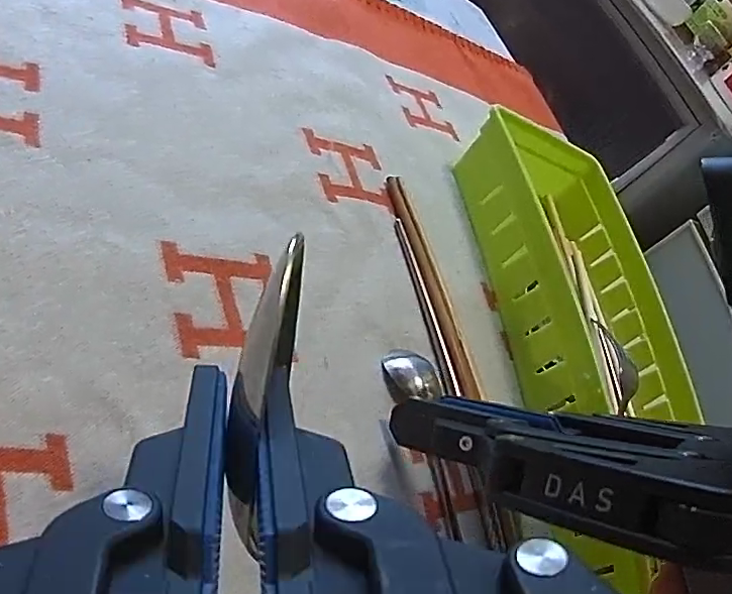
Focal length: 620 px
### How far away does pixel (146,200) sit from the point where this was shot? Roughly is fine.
22 cm

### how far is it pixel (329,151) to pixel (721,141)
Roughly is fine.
67 cm

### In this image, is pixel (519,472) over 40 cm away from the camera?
no

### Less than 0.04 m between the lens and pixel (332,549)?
no

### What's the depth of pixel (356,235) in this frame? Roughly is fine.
28 cm

